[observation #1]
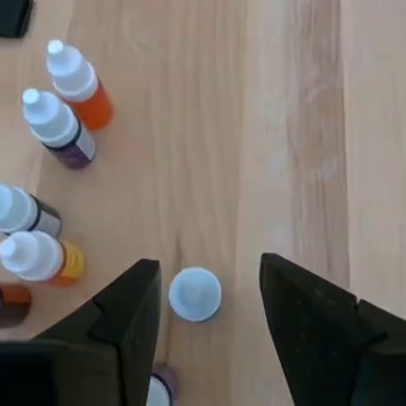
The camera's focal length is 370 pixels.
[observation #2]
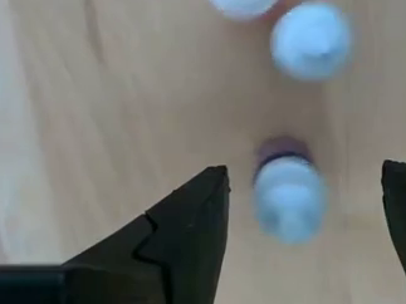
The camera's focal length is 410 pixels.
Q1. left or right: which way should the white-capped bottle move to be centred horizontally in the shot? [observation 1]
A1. right

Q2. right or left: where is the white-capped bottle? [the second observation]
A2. right

